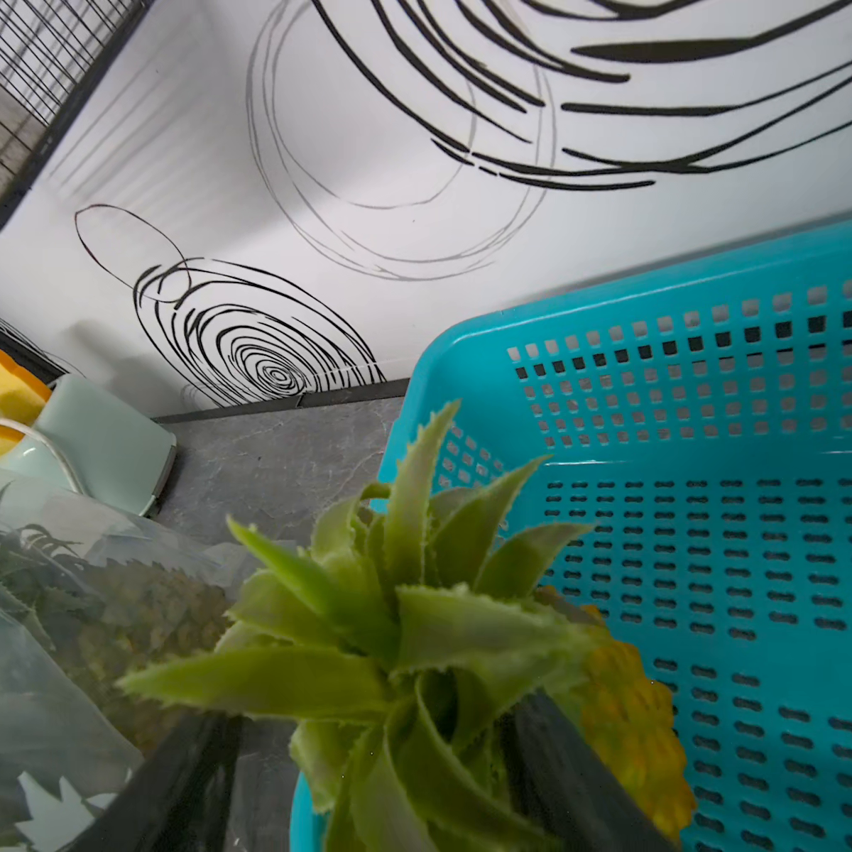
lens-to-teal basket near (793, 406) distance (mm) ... 228
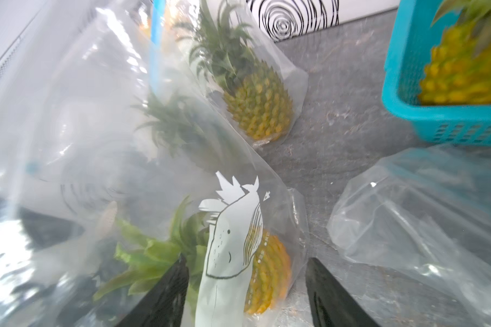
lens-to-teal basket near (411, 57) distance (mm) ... 211
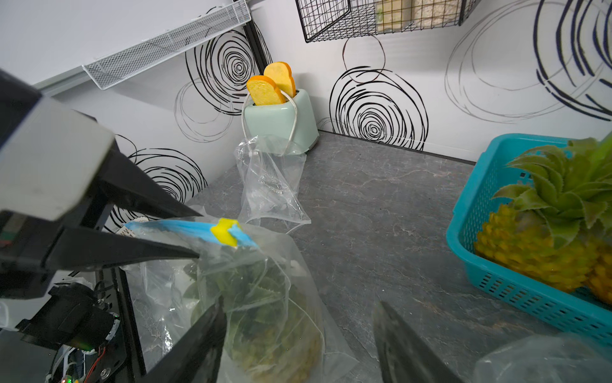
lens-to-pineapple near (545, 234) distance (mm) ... 217
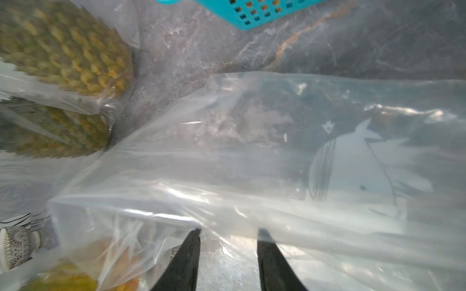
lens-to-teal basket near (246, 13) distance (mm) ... 160
